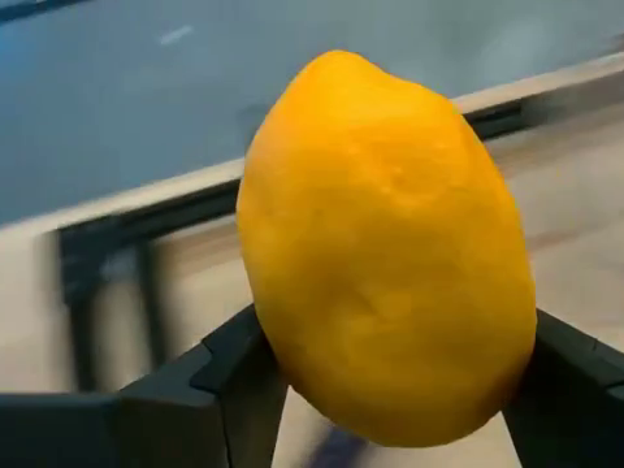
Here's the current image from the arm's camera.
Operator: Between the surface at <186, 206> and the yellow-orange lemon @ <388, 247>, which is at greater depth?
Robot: the surface at <186, 206>
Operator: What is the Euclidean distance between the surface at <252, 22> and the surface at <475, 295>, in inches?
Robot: 15 in
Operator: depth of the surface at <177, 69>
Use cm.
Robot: 39 cm
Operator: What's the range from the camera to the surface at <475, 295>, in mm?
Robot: 67 mm
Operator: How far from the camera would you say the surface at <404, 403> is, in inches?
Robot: 3 in
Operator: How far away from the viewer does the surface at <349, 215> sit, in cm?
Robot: 7 cm
